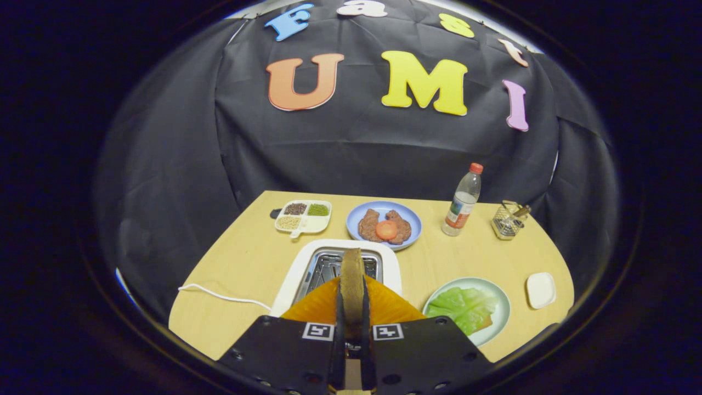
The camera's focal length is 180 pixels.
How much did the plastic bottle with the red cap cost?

Can't tell from the photo.

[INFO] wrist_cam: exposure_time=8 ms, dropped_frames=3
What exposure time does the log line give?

The log line gives an exposure time of 8 ms.

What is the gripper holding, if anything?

It is holding a thin brown item, which looks like a slice of bread seen edge-on, between its orange fingers.

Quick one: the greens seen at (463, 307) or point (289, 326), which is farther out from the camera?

the greens seen at (463, 307)

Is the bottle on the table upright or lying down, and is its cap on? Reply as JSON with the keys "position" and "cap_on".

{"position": "upright", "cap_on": true}

